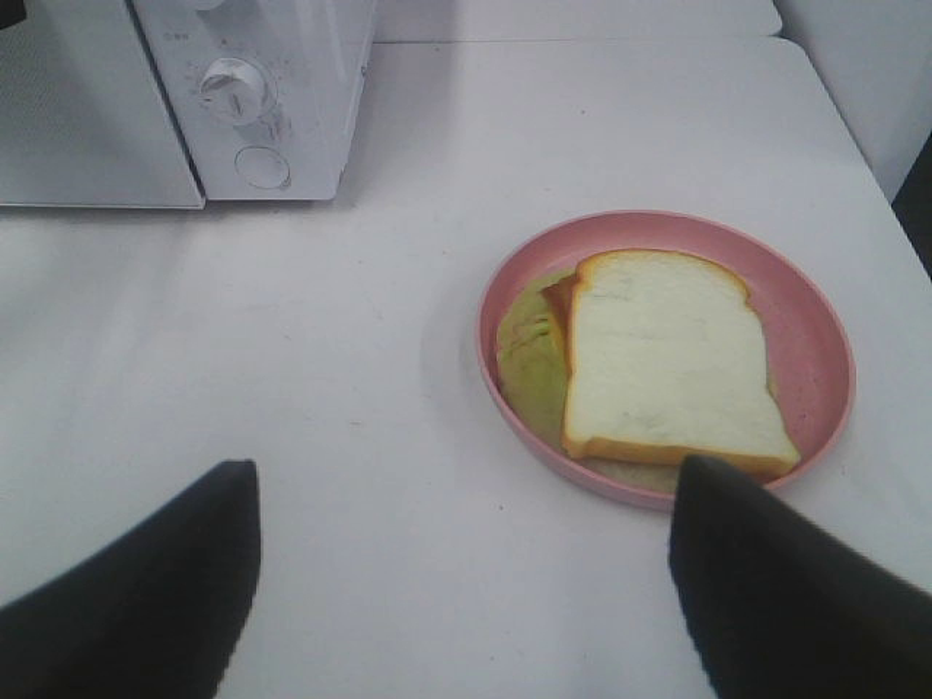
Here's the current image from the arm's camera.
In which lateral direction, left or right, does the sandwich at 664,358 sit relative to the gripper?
My answer: right.
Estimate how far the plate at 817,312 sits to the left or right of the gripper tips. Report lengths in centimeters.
Approximately 21.4 centimeters to the right.
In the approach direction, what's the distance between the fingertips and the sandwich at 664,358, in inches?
Something like 9.6 inches.
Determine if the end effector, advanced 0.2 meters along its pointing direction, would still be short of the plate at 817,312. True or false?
true
